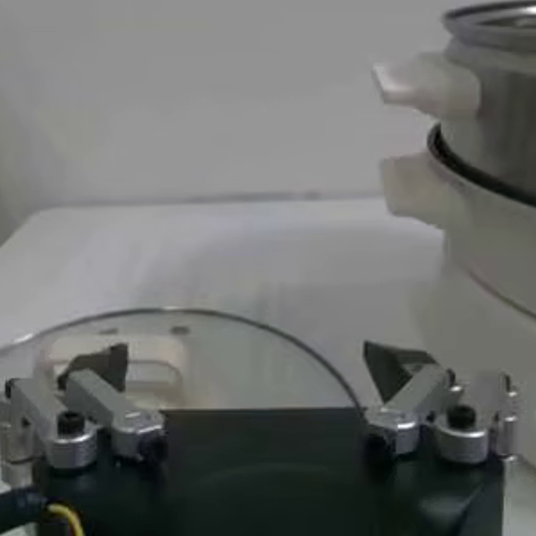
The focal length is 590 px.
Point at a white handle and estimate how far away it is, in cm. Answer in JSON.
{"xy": [429, 85], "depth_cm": 28.7}
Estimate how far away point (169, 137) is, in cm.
70.6
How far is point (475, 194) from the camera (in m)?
0.281
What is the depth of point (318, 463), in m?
0.149
